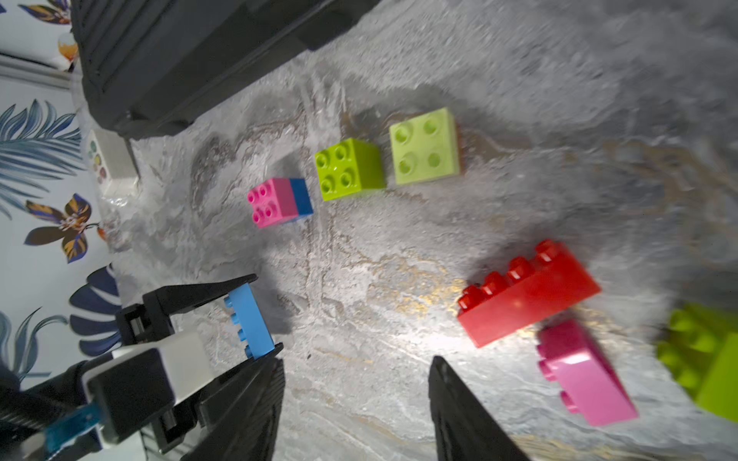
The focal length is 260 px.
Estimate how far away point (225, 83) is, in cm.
23.0
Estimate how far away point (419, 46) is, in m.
0.170
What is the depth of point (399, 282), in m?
0.196
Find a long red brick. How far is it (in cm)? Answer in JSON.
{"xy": [527, 293], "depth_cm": 12.6}
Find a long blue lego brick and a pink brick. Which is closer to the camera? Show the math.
Long blue lego brick: at (249, 321), depth: about 24.5 cm
Pink brick: at (587, 379), depth: about 11.8 cm
Compare the depths: 11.8 < 24.5
Closer: pink brick
